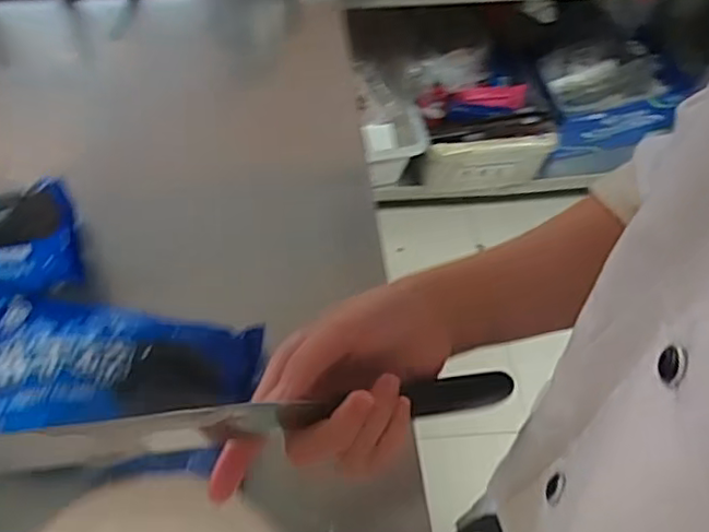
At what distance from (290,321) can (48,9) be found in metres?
1.191

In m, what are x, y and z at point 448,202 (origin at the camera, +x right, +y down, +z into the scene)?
(0.235, -0.166, 1.694)

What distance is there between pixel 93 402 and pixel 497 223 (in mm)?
1342

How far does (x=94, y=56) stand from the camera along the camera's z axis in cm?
103.8

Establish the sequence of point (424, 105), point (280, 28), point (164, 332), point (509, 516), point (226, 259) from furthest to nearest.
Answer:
1. point (226, 259)
2. point (424, 105)
3. point (280, 28)
4. point (164, 332)
5. point (509, 516)

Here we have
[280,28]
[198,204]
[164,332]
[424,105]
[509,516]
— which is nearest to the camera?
[509,516]

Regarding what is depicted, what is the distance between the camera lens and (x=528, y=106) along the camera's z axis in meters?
1.452

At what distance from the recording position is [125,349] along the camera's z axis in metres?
0.548

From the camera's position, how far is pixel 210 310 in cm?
183.4

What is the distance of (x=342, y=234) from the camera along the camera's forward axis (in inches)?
72.20

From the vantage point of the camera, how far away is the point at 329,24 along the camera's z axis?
3.840 feet

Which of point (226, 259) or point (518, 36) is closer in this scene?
point (518, 36)

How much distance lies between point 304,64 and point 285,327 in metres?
0.886

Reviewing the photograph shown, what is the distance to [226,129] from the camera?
138.0cm

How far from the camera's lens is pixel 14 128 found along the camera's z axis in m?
1.194

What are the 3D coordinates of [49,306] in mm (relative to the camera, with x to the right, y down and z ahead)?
(-270, 35, 565)

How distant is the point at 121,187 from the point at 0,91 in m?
0.425

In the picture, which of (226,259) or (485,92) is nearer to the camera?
(485,92)

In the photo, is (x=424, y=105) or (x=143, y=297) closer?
(x=424, y=105)

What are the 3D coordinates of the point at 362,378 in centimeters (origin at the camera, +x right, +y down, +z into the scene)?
(0.3, 5.7, 34.7)

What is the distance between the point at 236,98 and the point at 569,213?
3.300ft

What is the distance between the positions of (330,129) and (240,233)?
397 millimetres

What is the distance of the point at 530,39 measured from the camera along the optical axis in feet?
5.047
